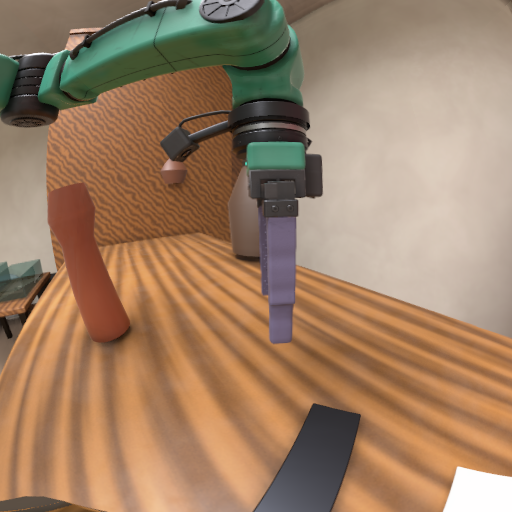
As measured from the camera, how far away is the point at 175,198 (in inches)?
45.96

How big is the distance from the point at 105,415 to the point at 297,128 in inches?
12.86

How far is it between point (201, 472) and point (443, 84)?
1.56 meters

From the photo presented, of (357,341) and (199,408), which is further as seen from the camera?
(357,341)

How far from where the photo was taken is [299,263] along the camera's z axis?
5.964 feet

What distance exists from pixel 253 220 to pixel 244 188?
102mm

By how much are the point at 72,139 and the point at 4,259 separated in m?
1.92

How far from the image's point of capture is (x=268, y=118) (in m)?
0.14

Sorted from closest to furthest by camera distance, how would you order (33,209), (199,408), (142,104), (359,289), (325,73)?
(199,408) → (359,289) → (142,104) → (325,73) → (33,209)

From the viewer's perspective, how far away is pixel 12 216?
1.34 meters

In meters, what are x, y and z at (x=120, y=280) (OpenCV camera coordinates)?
(-0.370, 0.067, 0.547)

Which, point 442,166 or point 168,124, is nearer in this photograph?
point 442,166

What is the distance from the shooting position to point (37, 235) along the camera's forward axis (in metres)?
1.57

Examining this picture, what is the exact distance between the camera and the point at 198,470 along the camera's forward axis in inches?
4.96

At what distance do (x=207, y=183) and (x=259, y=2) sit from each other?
125.0 cm

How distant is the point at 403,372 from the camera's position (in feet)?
0.73

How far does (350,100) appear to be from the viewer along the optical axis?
1.14 m

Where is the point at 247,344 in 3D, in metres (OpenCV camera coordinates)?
(-0.012, 0.127, 0.312)

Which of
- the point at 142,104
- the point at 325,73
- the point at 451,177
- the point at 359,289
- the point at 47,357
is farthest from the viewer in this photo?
the point at 325,73

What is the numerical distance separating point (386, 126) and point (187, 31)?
1.36 m

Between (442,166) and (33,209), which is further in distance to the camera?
(33,209)

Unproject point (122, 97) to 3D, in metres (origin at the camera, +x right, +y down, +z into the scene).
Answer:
(-0.694, -0.824, 0.845)

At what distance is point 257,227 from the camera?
670mm
